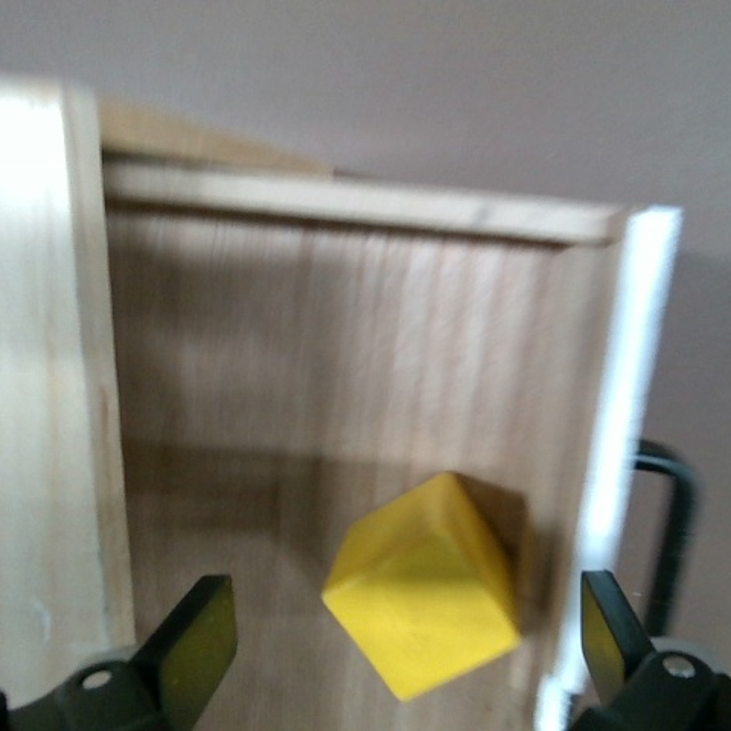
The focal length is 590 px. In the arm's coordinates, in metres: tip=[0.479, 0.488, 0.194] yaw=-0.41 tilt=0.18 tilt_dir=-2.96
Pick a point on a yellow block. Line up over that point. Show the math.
Yellow block: at (425, 587)
Where the gripper would land: (412, 570)
Offset right in the picture ≈ 0.004 m
Offset up in the picture ≈ -0.005 m
Picture right, in the arm's axes = (cos(yaw), sin(yaw)) = (cos(-0.41), sin(-0.41)) = (0.917, -0.399)
Picture up, in the arm's axes = (-sin(yaw), cos(yaw)) = (0.399, 0.917)
Move = offset right × picture right + offset up × picture up = 0.004 × (0.917, -0.399) + (-0.005) × (0.399, 0.917) = (0.002, -0.006) m
Goal = tip + move = (0.479, 0.488) + (0.002, -0.006) = (0.481, 0.482) m
Distance to move = √(0.002² + (-0.006)²) = 0.006 m
Lined up to begin with (within 0.02 m)? 0.006 < 0.02, so yes
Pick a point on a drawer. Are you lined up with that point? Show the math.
Drawer: at (337, 366)
Where the gripper would land: (412, 570)
Offset right in the picture ≈ -0.033 m
Offset up in the picture ≈ 0.051 m
Picture right, in the arm's axes = (cos(yaw), sin(yaw)) = (cos(-0.41), sin(-0.41)) = (0.917, -0.399)
Picture up, in the arm's axes = (-sin(yaw), cos(yaw)) = (0.399, 0.917)
Move = offset right × picture right + offset up × picture up = -0.033 × (0.917, -0.399) + 0.051 × (0.399, 0.917) = (-0.010, 0.060) m
Goal = tip + move = (0.479, 0.488) + (-0.010, 0.060) = (0.469, 0.548) m
Distance to move = √((-0.010)² + 0.060²) = 0.061 m
Lined up (within 0.02 m)? 0.061 ≥ 0.02, so no
